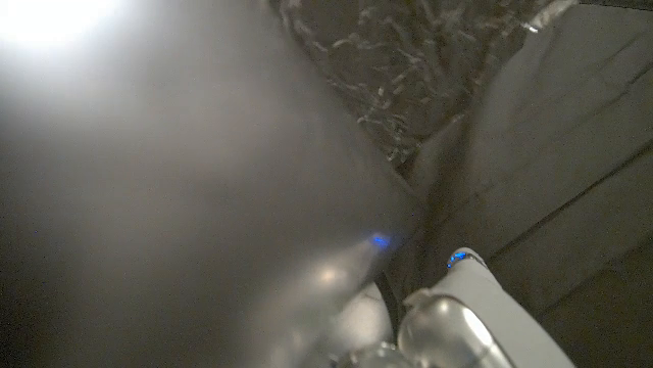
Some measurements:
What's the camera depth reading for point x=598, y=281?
306 mm.

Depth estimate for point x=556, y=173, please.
402 mm.

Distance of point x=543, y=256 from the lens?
351 mm.

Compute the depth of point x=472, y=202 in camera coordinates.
452 mm.

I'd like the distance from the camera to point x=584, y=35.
509 mm.

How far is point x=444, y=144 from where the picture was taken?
555 mm.

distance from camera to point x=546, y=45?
543 mm.

